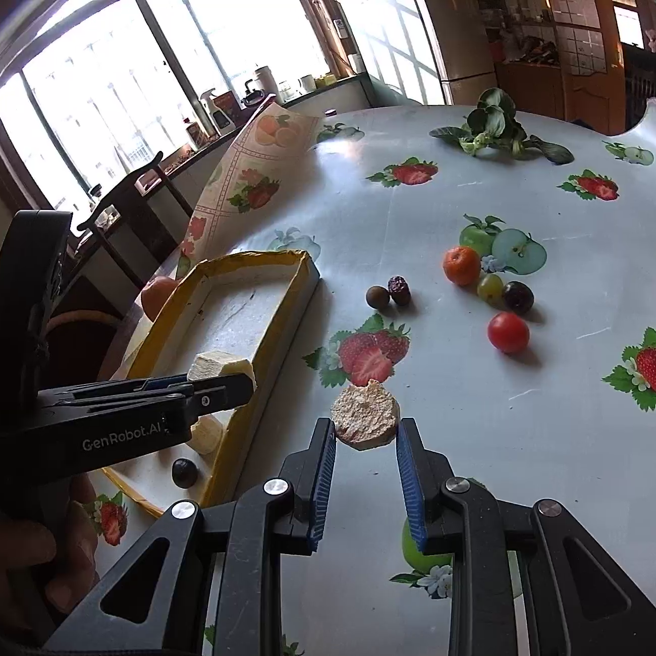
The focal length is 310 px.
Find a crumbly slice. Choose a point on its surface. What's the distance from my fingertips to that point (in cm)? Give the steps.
Where the fingertips would meet: at (366, 432), depth ≈ 12.9 cm
Crumbly slice: at (365, 415), depth ≈ 12.8 cm
Forward = object depth - fingertip depth = 12.8 - 12.9 = -0.1 cm
Right of the fingertips ≈ -0.1 cm
Down from the fingertips ≈ -0.8 cm
Total distance = sqrt(forward^2 + right^2 + down^2) = sqrt((-0.1)^2 + (-0.1)^2 + (-0.8)^2) = 0.8 cm
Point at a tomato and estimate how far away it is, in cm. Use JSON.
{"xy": [507, 331], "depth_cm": 20.8}
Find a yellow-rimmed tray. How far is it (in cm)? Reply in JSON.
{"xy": [241, 304], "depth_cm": 35.6}
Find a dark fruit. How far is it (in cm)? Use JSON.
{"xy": [516, 294], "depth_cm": 22.6}
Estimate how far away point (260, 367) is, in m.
0.246
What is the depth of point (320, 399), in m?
0.249
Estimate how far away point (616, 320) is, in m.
0.196
